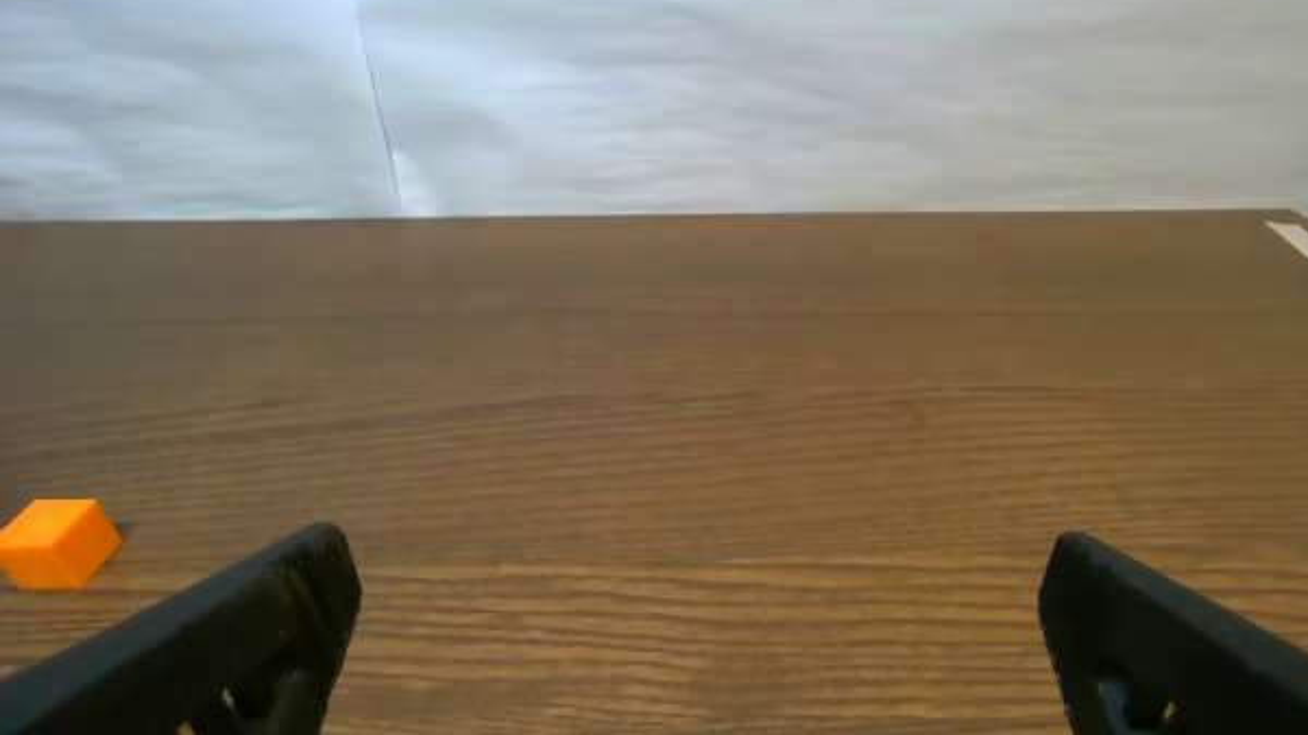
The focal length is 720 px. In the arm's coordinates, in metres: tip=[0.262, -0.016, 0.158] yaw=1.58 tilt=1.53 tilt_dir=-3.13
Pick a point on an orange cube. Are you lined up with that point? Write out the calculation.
Orange cube: at (57, 539)
Where the gripper would land if it went straight down: below the image
Error right in the image ≈ -0.265 m
Error up in the image ≈ 0.134 m
Image right, in the arm's axes = (cos(yaw), sin(yaw)) = (cos(1.58), sin(1.58)) = (-0.009, 1.000)
Image up, in the arm's axes = (-sin(yaw), cos(yaw)) = (-1.000, -0.009)
Move = error right * image right + error up * image up = -0.265 * (-0.009, 1.000) + 0.134 * (-1.000, -0.009) = (-0.132, -0.266) m
Target = tip + move = (0.262, -0.016) + (-0.132, -0.266) = (0.130, -0.282) m
Distance to move = sqrt((-0.132)^2 + (-0.266)^2) = 0.297 m
Lined up (within 0.02 m)? 0.297 >= 0.02, so no
